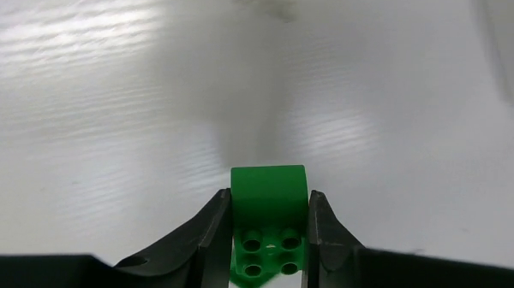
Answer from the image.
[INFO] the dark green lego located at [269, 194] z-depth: 13.4 cm
